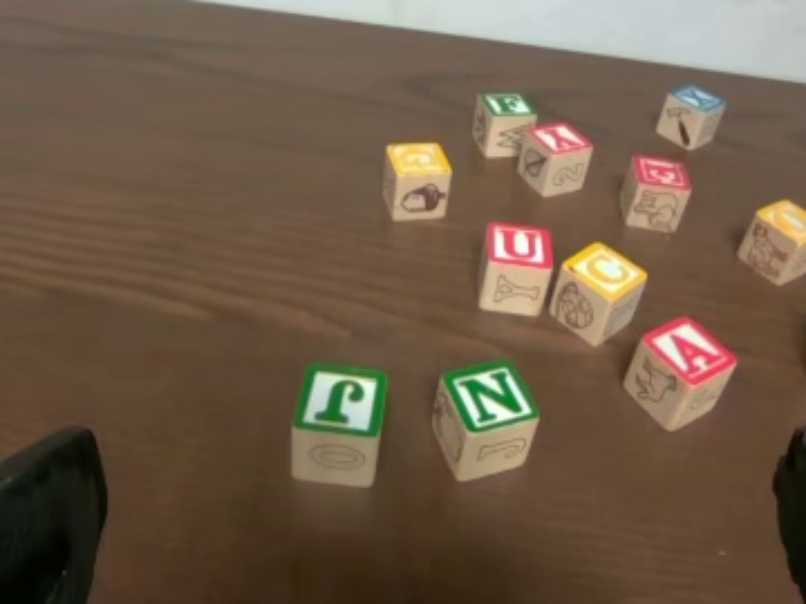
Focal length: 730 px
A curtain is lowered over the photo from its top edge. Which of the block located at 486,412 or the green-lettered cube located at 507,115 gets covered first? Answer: the green-lettered cube
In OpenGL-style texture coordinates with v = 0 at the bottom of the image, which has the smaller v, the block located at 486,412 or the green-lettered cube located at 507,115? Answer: the block
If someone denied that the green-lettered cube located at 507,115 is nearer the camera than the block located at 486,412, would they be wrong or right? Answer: right
